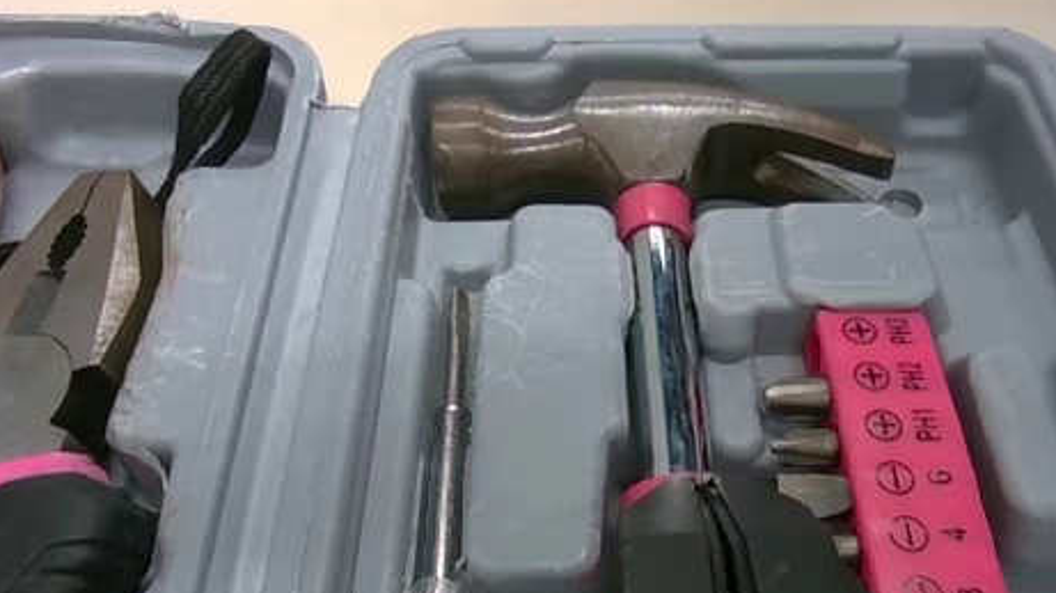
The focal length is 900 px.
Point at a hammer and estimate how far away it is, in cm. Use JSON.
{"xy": [649, 149], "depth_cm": 14.0}
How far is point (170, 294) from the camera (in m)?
0.123
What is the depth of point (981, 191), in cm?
14.9
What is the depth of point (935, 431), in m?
0.112
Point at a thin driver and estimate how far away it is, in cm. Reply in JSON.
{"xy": [447, 449], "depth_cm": 11.2}
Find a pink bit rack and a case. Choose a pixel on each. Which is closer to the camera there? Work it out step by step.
Pink bit rack: at (896, 459), depth ~ 11.0 cm
Case: at (1047, 83), depth ~ 14.9 cm
Comparison: 11.0 < 14.9
Answer: pink bit rack
